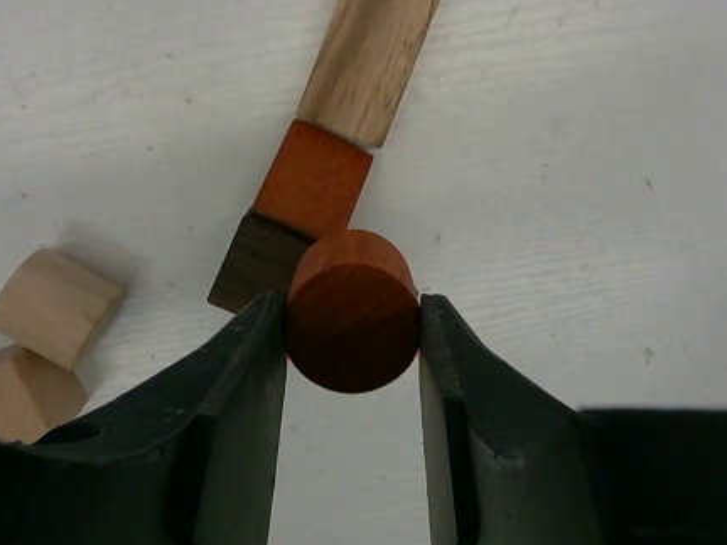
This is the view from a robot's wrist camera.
Q1. How much distance separates the camera from the point at x=231, y=58? Answer in centimeters. Round it.
A1. 22 cm.

Q2. Tell me how far into the scene the point at x=530, y=329 sits, measured from the camera. Answer in centimeters. Round it.
A2. 25 cm.

Q3. I want the depth gap: how far behind the point at x=344, y=113 is the point at x=672, y=392? Answer in centimeters. Round it.
A3. 6 cm.

Q4. In this image, is the point at x=366, y=537 over 10 cm away from the camera? Write 1 for yes and 0 for no.
A4. 1

Q5. Judging from the image, how far is the point at x=181, y=162 from the point at x=344, y=113? Answer in centimeters. Round it.
A5. 6 cm.

Q6. Measure the point at x=366, y=537 to the point at x=231, y=58, straight line. Answer in centimeters. Round it.
A6. 19 cm.

